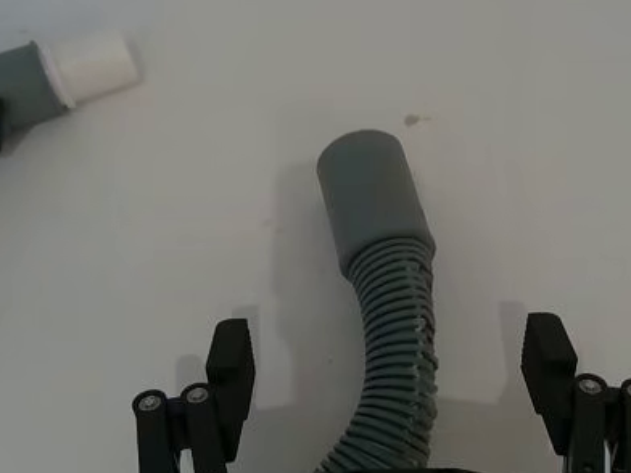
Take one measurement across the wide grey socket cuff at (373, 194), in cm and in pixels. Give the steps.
Actual span ≈ 2.4 cm
Edge pixels: (325, 208), (415, 182)
Apparent span = √((415 − 325)² + (208 − 182)²) = 94 px
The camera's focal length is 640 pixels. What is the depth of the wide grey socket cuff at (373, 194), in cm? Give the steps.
Distance from the camera = focal length × actual span / apparent span = 640 × 2.4 / 94 = 16.3 cm
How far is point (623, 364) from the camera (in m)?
0.16
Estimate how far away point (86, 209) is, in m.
0.19
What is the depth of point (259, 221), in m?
0.18
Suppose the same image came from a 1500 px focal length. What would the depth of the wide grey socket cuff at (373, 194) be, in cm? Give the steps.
Distance from the camera = focal length × actual span / apparent span = 1500 × 2.4 / 94 = 38.3 cm
